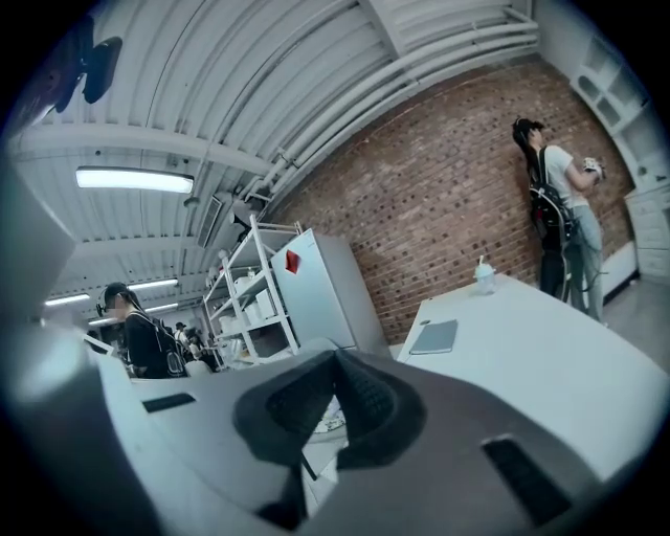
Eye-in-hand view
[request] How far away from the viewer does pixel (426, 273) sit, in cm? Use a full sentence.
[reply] Pixel (426, 273) sits 123.1 cm from the camera.
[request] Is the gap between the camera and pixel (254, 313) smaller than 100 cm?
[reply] Nope.
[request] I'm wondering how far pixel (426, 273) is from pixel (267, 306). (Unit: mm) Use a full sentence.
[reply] Measured point to point, pixel (267, 306) and pixel (426, 273) are 1459 mm apart.
